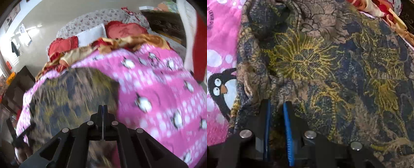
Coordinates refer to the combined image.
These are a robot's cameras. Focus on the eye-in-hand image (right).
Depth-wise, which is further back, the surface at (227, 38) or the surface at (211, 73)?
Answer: surface at (227, 38)
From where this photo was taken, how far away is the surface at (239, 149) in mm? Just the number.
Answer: 63
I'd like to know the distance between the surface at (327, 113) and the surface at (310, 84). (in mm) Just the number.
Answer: 31
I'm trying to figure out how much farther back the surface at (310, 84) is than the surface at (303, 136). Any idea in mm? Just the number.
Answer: 59
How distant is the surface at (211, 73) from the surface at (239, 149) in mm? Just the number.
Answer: 72
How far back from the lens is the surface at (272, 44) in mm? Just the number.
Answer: 142
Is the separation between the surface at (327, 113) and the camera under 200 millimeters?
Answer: Yes.
